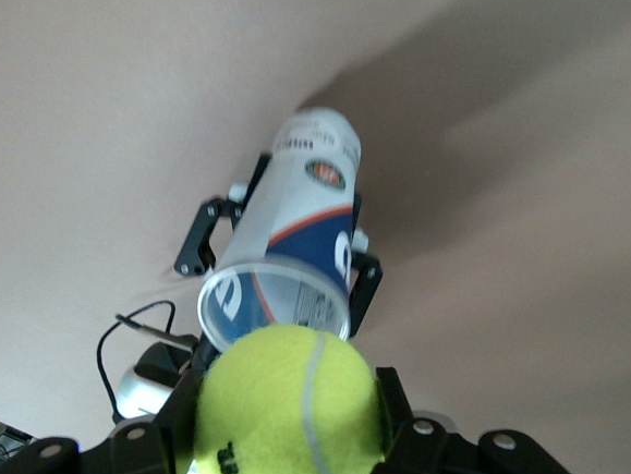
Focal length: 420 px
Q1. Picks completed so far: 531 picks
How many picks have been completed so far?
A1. 531 picks

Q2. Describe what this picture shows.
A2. A tennis ball sits between black gripper parts in the foreground, with an open-ended white and blue can held by black fingers behind it against a plain pale surface.

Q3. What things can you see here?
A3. tennis ball, tube-shaped can, black gripper parts, black cable

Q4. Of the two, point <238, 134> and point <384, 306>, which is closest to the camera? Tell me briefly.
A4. Between point <238, 134> and point <384, 306>, the one closer to the camera is point <238, 134>.

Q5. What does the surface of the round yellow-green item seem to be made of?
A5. It seems to be covered in fuzzy felt.

